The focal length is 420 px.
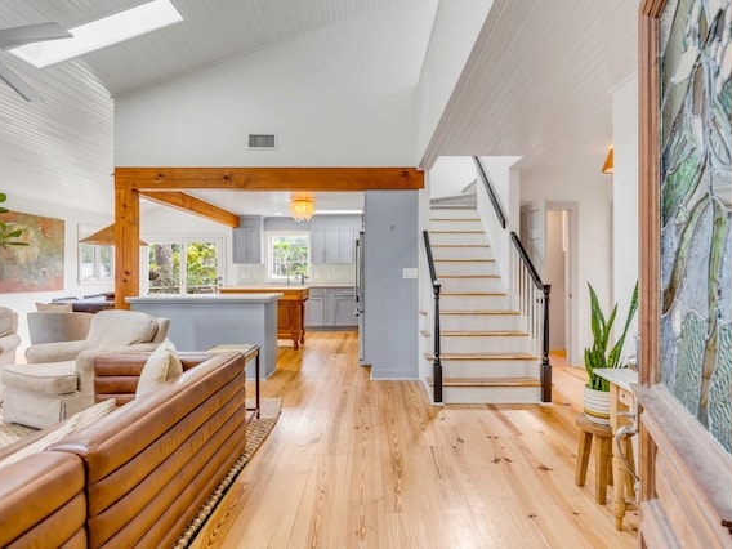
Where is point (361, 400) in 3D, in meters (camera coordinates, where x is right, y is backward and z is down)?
(-0.04, -3.90, 1.17)

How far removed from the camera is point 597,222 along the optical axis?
16.6 feet

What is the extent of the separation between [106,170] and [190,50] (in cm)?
291

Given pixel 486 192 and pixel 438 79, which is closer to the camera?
pixel 438 79

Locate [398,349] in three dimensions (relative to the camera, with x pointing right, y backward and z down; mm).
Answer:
(370, -4722, 846)

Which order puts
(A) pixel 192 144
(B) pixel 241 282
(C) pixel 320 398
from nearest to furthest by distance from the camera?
(C) pixel 320 398 < (A) pixel 192 144 < (B) pixel 241 282

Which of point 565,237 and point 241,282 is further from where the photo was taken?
point 241,282

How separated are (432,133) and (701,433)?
3204mm

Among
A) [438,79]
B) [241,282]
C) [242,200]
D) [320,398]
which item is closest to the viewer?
[438,79]

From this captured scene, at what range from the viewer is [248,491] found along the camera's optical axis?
2.31m

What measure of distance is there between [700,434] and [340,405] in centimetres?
330

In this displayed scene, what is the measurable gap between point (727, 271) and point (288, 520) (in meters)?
2.09

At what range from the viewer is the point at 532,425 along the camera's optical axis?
3.26 meters

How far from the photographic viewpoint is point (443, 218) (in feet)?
19.2

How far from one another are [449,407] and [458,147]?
2382 millimetres

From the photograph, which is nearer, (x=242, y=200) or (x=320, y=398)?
(x=320, y=398)

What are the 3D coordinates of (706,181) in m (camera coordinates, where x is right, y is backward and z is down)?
(0.56, -0.69, -0.15)

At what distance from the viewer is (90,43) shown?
12.2 feet

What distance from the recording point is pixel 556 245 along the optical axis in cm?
619

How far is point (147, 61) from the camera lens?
4148 mm

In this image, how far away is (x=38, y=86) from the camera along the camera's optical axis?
3955mm

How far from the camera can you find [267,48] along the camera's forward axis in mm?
4570

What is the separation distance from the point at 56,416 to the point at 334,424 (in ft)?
6.75
